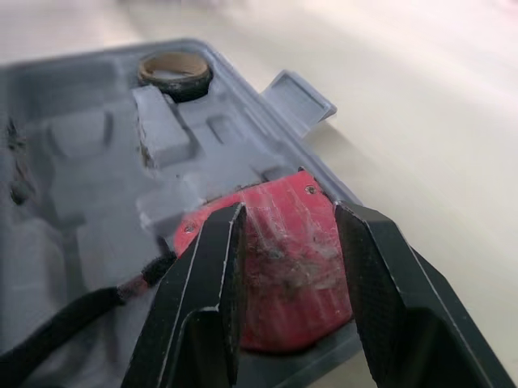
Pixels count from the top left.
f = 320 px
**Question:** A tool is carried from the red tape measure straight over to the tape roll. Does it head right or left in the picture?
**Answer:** Left

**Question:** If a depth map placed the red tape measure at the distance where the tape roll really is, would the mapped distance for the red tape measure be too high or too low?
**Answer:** Too high

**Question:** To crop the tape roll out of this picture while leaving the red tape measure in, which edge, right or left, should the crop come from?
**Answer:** Left

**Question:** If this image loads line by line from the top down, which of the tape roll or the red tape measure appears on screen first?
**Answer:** The tape roll

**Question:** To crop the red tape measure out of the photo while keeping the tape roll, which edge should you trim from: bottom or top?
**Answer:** Bottom

